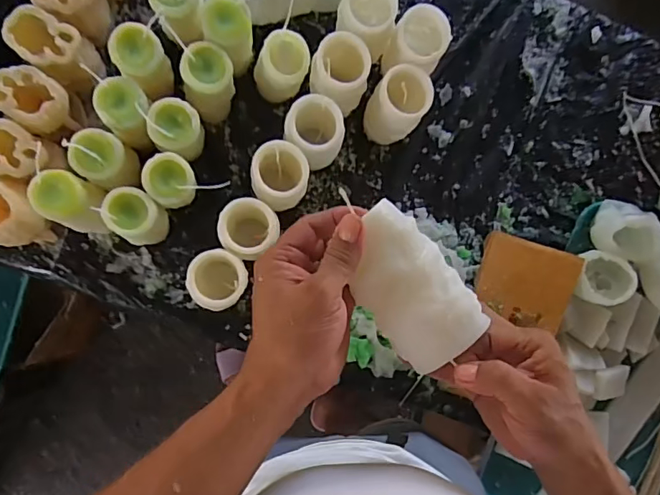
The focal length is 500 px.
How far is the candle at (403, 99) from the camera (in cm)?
60.9
